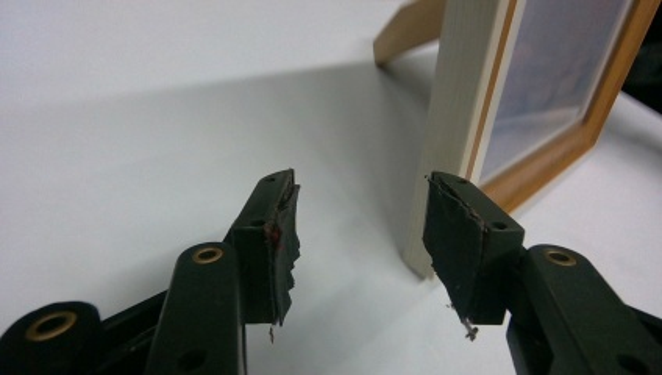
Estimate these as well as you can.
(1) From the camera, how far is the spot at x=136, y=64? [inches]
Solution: Roughly 8 in.
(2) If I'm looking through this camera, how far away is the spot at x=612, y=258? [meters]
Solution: 0.22 m from the camera.
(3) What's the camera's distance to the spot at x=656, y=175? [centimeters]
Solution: Looks like 32 cm.
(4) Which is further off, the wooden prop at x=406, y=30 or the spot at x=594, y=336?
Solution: The more distant is the wooden prop at x=406, y=30.
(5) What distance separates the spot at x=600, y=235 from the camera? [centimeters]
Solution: The camera is 24 cm from the spot at x=600, y=235.
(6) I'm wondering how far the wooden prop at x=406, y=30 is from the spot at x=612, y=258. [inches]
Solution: Roughly 9 in in a straight line.
